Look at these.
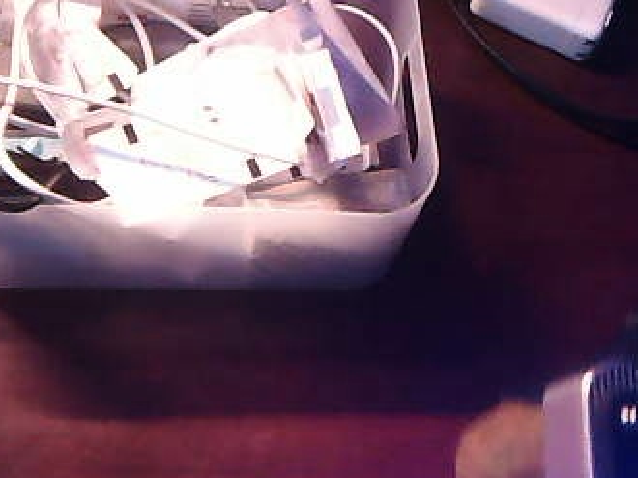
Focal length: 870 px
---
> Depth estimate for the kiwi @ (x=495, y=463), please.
38.1 centimetres
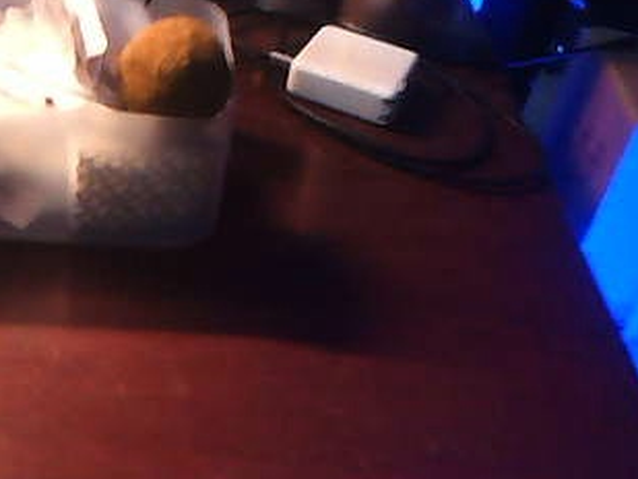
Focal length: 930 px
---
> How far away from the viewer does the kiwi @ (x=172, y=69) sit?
45.4 centimetres
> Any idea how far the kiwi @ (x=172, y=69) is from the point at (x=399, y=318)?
17.8 centimetres
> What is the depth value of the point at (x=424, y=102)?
69.6 centimetres
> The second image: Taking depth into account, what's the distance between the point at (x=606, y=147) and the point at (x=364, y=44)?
20.3 centimetres
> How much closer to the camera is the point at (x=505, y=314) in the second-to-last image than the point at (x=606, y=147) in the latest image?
27.7 centimetres
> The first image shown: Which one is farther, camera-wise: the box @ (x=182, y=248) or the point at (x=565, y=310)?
the point at (x=565, y=310)
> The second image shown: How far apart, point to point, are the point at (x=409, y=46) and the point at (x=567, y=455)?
40.5 centimetres
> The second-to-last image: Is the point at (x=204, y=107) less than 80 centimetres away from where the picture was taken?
yes
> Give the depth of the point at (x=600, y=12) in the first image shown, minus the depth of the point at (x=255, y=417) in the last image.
8.5 centimetres
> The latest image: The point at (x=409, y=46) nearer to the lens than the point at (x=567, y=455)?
no
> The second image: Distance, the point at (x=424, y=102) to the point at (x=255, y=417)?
34.0 centimetres
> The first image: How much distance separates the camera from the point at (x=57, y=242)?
37.6 centimetres
